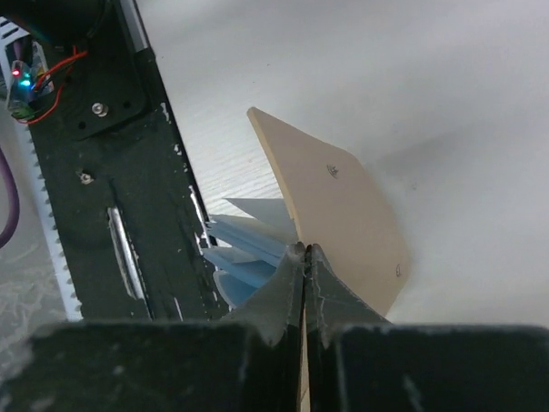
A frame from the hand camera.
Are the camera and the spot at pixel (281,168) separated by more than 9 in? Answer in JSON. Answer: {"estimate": false}
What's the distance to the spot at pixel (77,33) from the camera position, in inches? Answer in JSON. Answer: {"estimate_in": 12.1}
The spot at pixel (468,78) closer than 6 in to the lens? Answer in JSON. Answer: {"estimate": false}
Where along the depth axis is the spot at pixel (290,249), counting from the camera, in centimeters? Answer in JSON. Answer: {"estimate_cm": 13.6}
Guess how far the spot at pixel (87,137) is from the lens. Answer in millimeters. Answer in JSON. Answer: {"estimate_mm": 318}
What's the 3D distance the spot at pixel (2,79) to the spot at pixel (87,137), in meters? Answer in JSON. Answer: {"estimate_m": 0.102}
